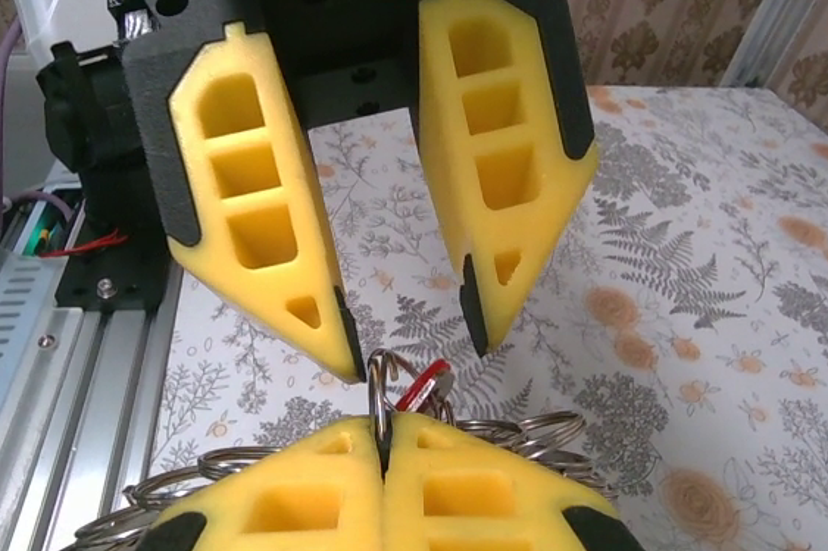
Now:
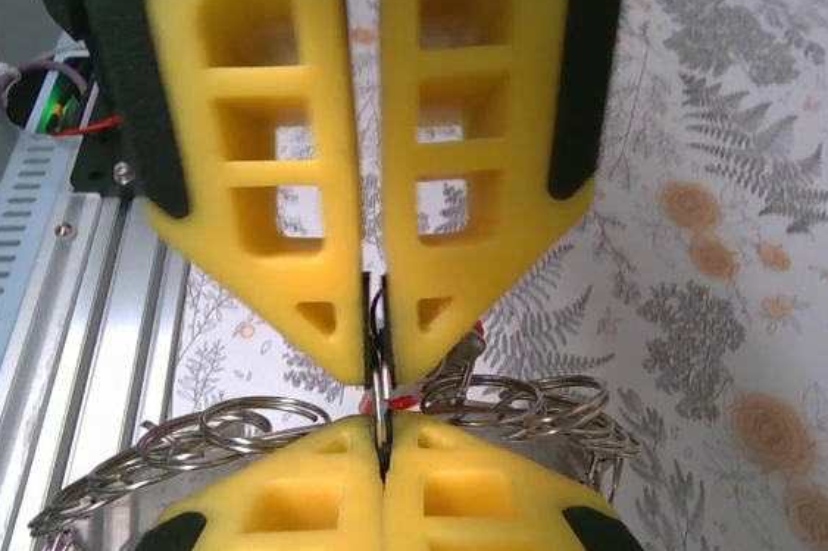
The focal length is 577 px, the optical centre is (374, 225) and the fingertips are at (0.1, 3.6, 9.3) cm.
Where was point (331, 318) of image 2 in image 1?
[315, 311]
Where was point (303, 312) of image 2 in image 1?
[291, 310]
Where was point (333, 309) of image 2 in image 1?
[315, 302]
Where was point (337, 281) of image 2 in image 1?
[315, 277]
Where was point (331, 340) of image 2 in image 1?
[318, 329]
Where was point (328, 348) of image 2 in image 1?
[317, 336]
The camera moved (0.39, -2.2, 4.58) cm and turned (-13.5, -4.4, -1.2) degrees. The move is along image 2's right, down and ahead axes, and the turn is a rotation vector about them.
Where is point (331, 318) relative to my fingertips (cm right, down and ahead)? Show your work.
Same point in image 1: (315, 311)
Lens distortion: small
Corrected for the turn = (315, 311) rotated by (13.5, 4.4, 1.2) degrees = (360, 173)
Parallax in y = 173 - 318 = -145 px
Pixels from centre = 173 - 225 = -52 px
Depth = (focal length · move down - pixels from centre · move ahead) / parallax = (577 · (-2.2) - (-52) · 4.58) / (-145) = (-1269.4 - (-238.16)) / (-145) = -1031.24 / (-145) = 7.1 cm
Right of the camera = (x - centre x) · depth / focal length = (331 - 374) · 7.1 / 577 = -0.5 cm
Down from the camera = (y - centre y) · depth / focal length = (318 - 225) · 7.1 / 577 = 1.1 cm
From the fingertips = (right, down, depth) - fingertips = (-0.5, 1.1, 7.1) - (0.1, 3.6, 9.3) = (-0.6, -2.5, -2.2) cm
Is that point where the fingertips would close? no
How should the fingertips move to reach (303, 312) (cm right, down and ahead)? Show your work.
Same point in image 1: (291, 310)
Lens distortion: small
Corrected for the turn = (291, 310) rotated by (13.5, 4.4, 1.2) degrees = (336, 172)
Parallax in y = 172 - 312 = -140 px
Pixels from centre = 172 - 225 = -53 px
Depth = (focal length · move down - pixels from centre · move ahead) / parallax = (577 · (-2.2) - (-53) · 4.58) / (-140) = (-1269.4 - (-242.74)) / (-140) = -1026.66 / (-140) = 7.3 cm
Right of the camera = (x - centre x) · depth / focal length = (303 - 374) · 7.3 / 577 = -0.9 cm
Down from the camera = (y - centre y) · depth / focal length = (312 - 225) · 7.3 / 577 = 1.1 cm
From the fingertips = (right, down, depth) - fingertips = (-0.9, 1.1, 7.3) - (0.1, 3.6, 9.3) = (-1.0, -2.5, -2.0) cm
Is that point where the fingertips would close? no
